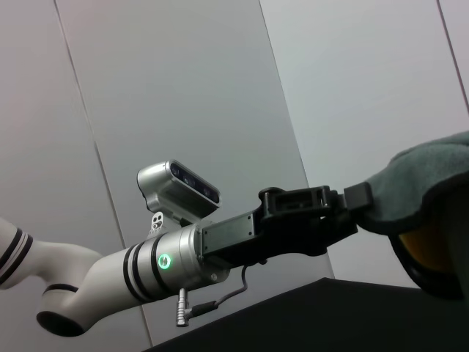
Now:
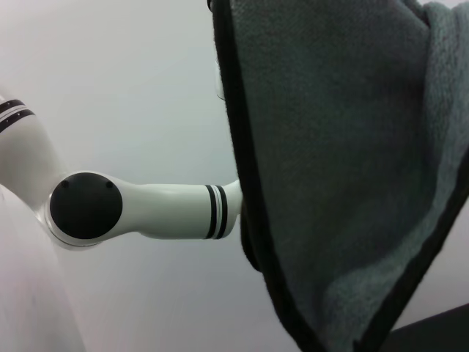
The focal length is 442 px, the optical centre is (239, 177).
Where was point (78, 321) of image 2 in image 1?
out of view
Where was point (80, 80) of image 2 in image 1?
out of view
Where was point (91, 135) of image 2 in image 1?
out of view
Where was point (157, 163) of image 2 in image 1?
out of view
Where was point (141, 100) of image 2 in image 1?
out of view
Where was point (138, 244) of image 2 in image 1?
out of view
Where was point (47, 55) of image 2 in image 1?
out of view
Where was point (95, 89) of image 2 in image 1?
out of view
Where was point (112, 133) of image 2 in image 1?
out of view
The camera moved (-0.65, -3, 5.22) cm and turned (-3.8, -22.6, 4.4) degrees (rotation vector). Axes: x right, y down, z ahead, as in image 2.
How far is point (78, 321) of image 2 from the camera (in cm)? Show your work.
In image 1: out of view, so can't triangulate
Estimated depth ~ 67.1 cm
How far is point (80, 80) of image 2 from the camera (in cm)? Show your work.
In image 1: out of view, so can't triangulate
Estimated depth ~ 69.6 cm
